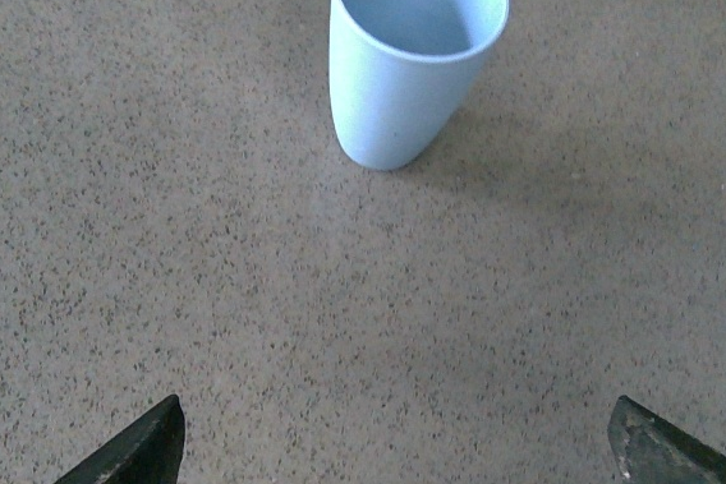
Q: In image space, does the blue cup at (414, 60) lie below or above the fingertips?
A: above
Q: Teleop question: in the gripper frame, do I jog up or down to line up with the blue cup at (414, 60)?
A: up
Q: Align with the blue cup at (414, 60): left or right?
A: right
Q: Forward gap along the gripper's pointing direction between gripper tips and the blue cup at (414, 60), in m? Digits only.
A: 0.153
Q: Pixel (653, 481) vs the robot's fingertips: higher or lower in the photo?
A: lower
